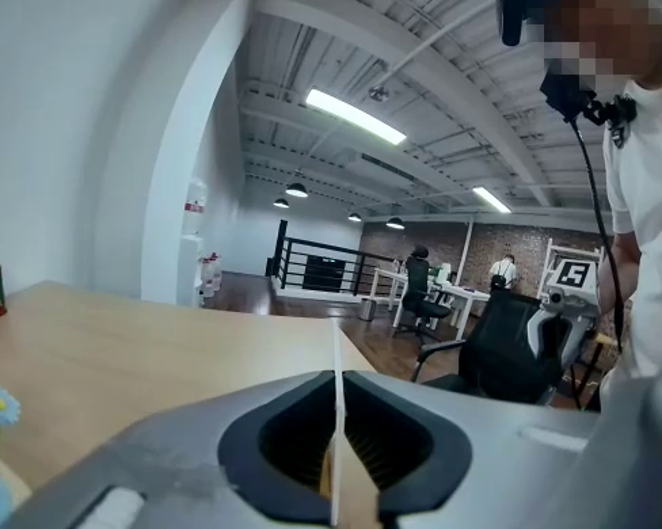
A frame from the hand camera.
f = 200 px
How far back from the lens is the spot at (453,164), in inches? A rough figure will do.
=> 115 in
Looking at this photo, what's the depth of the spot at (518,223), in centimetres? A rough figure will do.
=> 316 cm
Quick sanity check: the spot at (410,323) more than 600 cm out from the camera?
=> No
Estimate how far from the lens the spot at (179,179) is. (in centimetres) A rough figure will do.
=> 89 cm
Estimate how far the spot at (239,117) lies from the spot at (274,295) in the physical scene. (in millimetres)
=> 2780 mm
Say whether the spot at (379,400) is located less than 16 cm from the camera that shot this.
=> Yes
